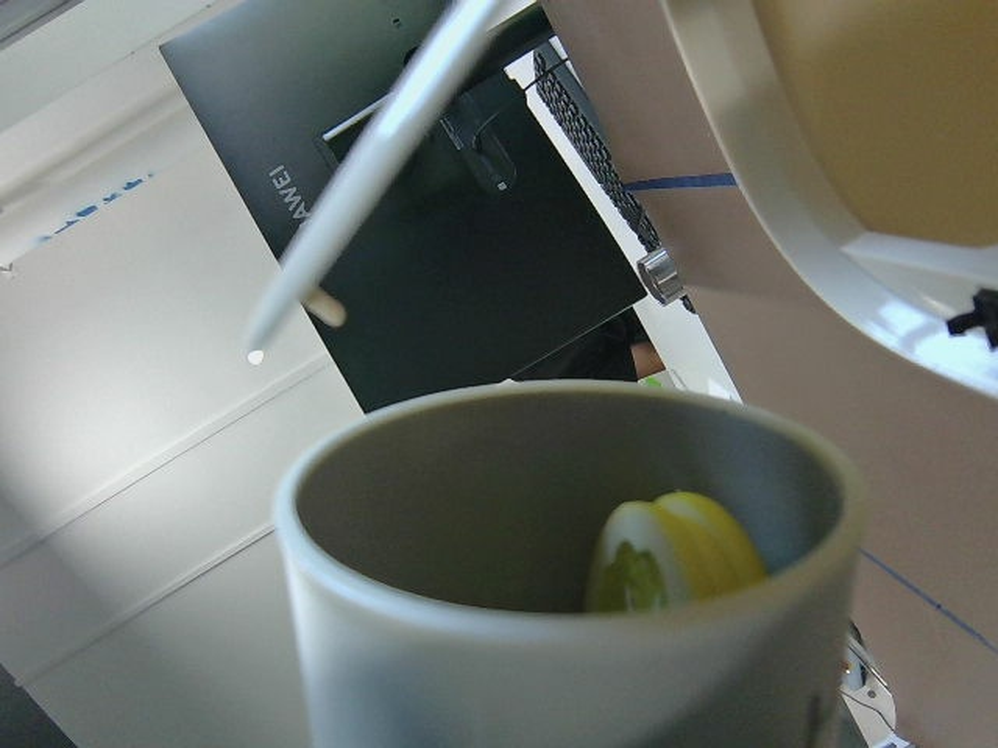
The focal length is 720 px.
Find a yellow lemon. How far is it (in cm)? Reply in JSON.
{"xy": [677, 549], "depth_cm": 11.5}
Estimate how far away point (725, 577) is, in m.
0.106
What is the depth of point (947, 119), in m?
0.160
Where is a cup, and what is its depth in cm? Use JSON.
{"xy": [467, 653], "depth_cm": 7.8}
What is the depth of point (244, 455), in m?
2.693
